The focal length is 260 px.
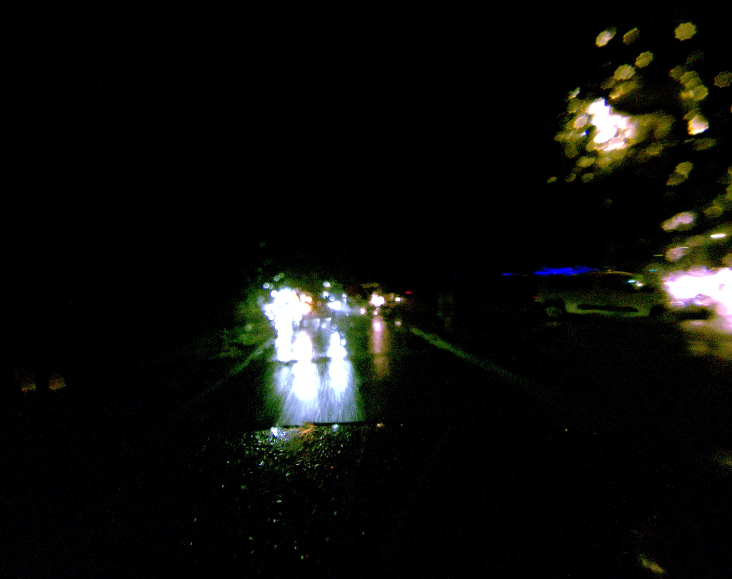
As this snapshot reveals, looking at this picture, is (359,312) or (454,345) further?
(359,312)

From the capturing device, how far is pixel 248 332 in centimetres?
1007

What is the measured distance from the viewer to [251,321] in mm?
13910

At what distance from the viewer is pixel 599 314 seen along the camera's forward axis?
924 centimetres

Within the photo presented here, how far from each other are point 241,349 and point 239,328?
5.21 meters

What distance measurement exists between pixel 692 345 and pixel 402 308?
1388cm

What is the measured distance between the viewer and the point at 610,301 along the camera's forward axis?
354 inches

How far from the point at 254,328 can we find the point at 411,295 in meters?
29.3

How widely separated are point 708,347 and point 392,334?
790 centimetres

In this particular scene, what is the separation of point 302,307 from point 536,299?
10.2 meters

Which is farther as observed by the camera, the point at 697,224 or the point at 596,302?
the point at 697,224

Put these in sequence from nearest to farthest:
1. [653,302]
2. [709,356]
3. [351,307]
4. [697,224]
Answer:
[709,356] → [653,302] → [351,307] → [697,224]

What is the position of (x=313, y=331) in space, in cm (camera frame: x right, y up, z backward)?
(-239, -172, -1140)

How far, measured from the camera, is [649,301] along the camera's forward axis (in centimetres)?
839

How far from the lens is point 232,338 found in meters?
8.98

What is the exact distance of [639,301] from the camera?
332 inches

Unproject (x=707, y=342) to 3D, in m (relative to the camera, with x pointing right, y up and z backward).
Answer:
(8.57, -1.25, -6.48)

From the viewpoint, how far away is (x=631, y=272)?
22773 mm

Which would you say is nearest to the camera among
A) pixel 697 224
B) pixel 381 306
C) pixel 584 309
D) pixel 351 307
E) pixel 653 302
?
pixel 653 302

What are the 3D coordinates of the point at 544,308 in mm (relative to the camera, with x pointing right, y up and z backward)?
(7299, -657, -10627)

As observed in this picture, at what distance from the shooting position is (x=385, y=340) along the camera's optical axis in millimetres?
8316

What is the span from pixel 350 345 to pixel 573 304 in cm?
872

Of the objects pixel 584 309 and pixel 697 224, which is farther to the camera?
pixel 697 224
